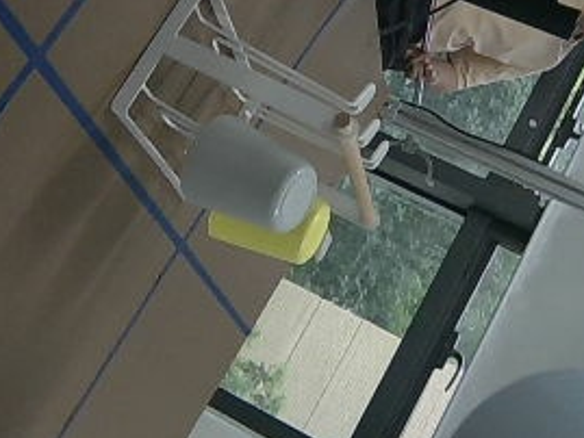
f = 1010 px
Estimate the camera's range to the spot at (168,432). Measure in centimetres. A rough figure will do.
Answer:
I'd estimate 128 centimetres.
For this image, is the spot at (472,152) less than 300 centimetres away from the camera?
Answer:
yes
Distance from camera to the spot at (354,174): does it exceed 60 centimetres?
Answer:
yes
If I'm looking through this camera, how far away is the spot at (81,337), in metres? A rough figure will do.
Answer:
Depth: 0.92 metres.
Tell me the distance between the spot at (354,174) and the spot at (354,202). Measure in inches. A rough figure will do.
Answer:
My estimate is 4 inches.
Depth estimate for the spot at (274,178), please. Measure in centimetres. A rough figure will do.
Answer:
It's 73 centimetres away.
